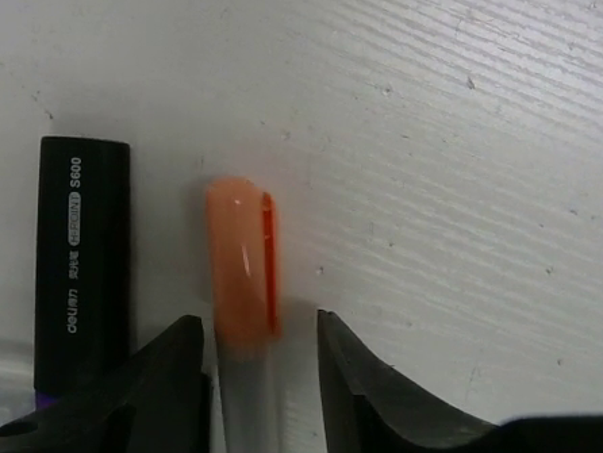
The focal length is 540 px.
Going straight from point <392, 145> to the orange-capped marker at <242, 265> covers 2.0 in.
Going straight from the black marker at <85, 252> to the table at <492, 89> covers 4.5 in.
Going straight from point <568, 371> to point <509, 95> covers 3.2 in.
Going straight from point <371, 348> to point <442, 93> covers 2.9 in.
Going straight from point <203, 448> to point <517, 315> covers 3.9 in.
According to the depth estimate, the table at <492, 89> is 5.6 in from the camera.
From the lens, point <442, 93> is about 5.6 in away.
